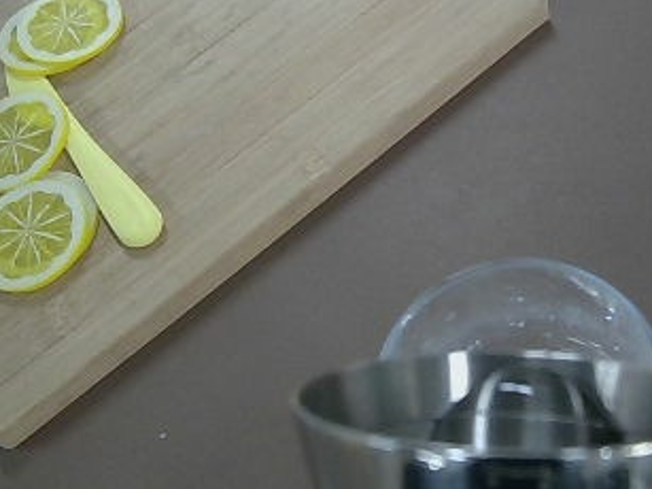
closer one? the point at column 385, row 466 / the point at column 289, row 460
the point at column 385, row 466
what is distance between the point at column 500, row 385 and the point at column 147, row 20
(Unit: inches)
14.6 inches
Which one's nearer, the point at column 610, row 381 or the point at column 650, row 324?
the point at column 610, row 381
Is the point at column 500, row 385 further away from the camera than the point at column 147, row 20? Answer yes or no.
no
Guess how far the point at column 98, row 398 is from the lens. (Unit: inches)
18.0 inches
